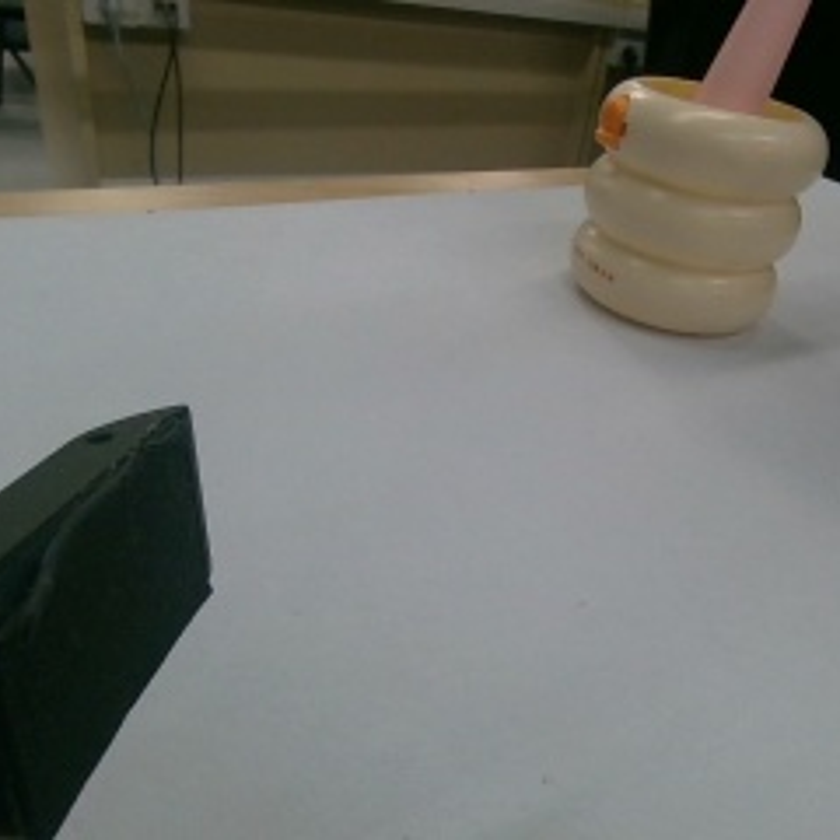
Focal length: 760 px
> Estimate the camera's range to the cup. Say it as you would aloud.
Twelve inches
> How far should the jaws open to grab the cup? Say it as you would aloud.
Four inches
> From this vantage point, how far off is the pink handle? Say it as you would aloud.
Thirteen inches
